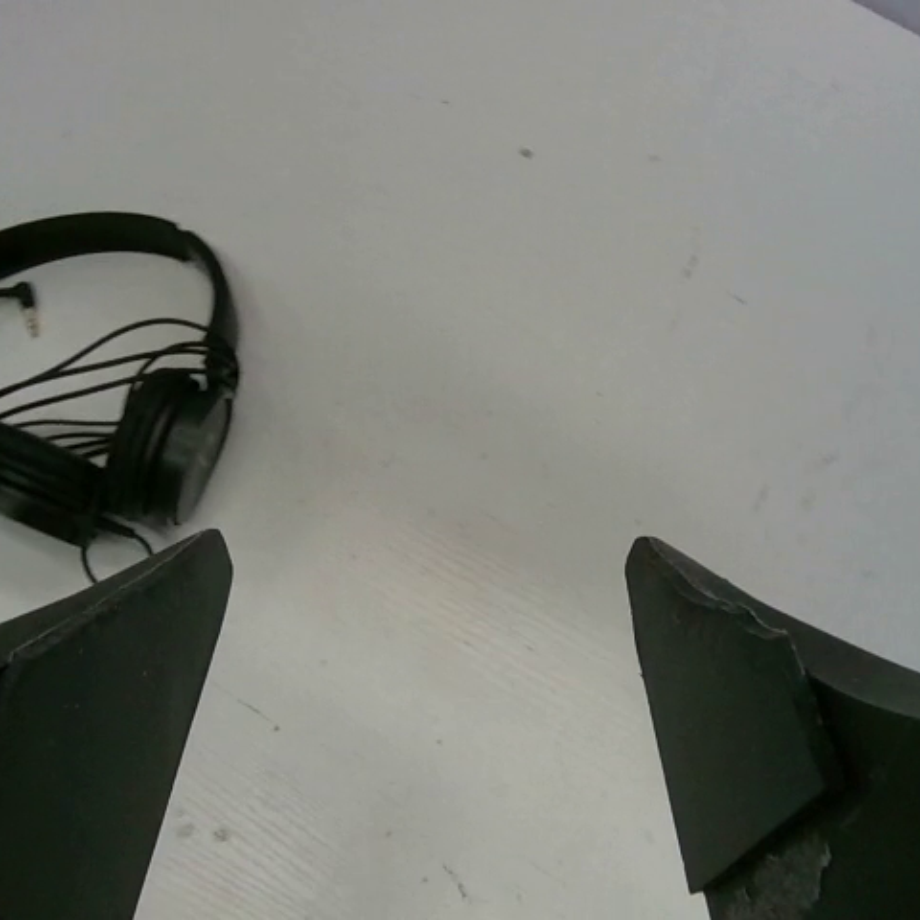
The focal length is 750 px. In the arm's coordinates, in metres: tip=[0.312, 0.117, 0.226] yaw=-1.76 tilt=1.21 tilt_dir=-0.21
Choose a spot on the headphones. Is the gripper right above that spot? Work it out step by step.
Headphones: at (43, 480)
Where the gripper would land: (415, 650)
Offset right in the image: about -0.156 m
Offset up in the image: about 0.061 m
Image right, in the arm's axes = (cos(yaw), sin(yaw)) = (cos(-1.76), sin(-1.76)) = (-0.188, -0.982)
Image up, in the arm's axes = (-sin(yaw), cos(yaw)) = (0.982, -0.188)
Move = offset right * image right + offset up * image up = -0.156 * (-0.188, -0.982) + 0.061 * (0.982, -0.188) = (0.089, 0.142) m
Target = tip + move = (0.312, 0.117) + (0.089, 0.142) = (0.401, 0.259) m
Distance to move = sqrt(0.089^2 + 0.142^2) = 0.168 m
Lined up (within 0.02 m)? 0.168 >= 0.02, so no
